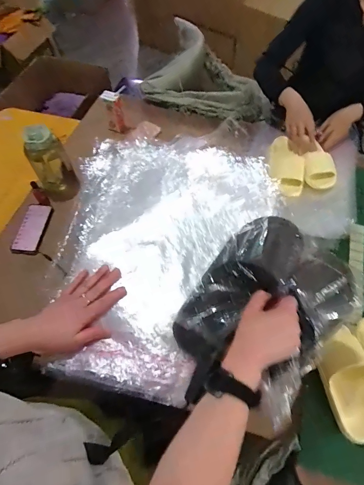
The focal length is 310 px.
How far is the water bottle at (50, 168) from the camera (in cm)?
94.7
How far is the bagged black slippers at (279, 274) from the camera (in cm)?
49.6
